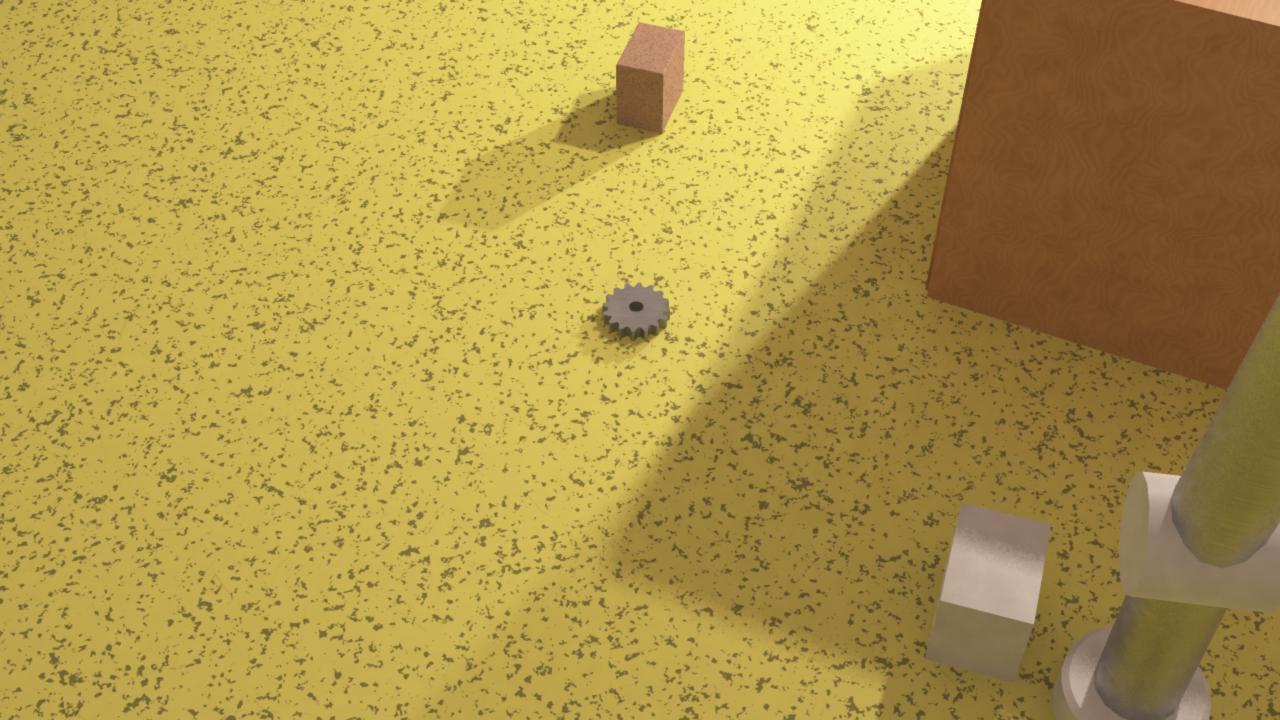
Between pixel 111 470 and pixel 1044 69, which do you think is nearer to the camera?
pixel 1044 69

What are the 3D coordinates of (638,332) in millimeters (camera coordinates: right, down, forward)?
(-1, -21, 1206)

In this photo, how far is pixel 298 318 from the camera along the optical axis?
1.221 metres

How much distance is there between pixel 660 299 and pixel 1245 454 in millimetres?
551

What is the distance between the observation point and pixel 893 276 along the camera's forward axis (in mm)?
1253

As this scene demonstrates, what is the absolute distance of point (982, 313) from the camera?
4.021 feet

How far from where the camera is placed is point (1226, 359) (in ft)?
3.793

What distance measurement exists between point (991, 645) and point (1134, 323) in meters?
0.305

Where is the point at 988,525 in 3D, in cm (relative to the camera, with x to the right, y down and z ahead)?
(22.0, 10.4, 101.1)

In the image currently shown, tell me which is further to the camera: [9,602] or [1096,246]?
[1096,246]

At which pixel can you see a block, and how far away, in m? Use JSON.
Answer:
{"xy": [989, 592], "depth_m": 0.978}

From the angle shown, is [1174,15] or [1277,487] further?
[1174,15]

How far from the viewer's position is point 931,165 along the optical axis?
1339mm

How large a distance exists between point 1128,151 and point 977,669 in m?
0.357

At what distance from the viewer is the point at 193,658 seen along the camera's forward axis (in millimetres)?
1024

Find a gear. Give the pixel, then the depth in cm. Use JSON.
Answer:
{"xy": [640, 320], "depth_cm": 120.6}

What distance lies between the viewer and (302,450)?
1136 mm

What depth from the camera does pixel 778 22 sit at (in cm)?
146.9

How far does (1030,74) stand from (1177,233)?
155mm
